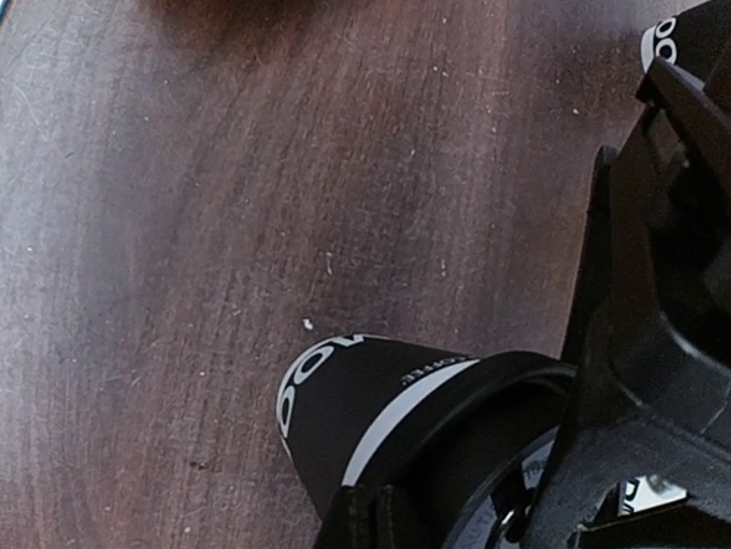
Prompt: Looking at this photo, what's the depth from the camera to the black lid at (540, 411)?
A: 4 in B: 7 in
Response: A

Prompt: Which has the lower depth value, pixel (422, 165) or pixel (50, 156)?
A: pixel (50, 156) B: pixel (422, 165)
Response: A

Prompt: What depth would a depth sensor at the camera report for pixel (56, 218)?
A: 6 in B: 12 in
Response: A

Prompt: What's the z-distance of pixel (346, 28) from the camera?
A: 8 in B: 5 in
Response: A

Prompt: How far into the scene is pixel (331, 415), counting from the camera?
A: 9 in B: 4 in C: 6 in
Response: C

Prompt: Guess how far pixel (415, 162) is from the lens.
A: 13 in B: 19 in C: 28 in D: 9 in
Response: D

